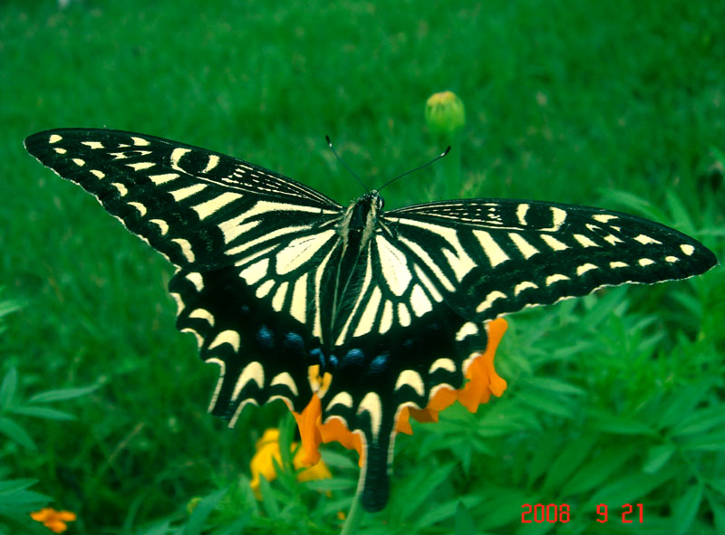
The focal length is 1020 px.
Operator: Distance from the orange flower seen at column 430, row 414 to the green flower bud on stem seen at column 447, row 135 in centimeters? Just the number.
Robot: 6.5
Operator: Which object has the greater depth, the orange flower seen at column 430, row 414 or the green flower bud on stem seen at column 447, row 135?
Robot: green flower bud on stem
